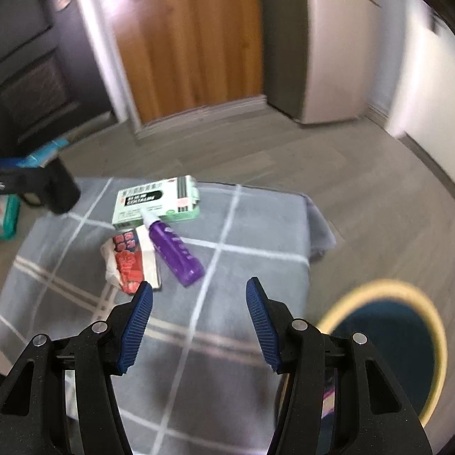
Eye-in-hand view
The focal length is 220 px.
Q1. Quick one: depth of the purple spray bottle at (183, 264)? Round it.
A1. Approx. 0.24 meters

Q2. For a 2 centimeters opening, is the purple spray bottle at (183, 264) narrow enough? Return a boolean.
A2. False

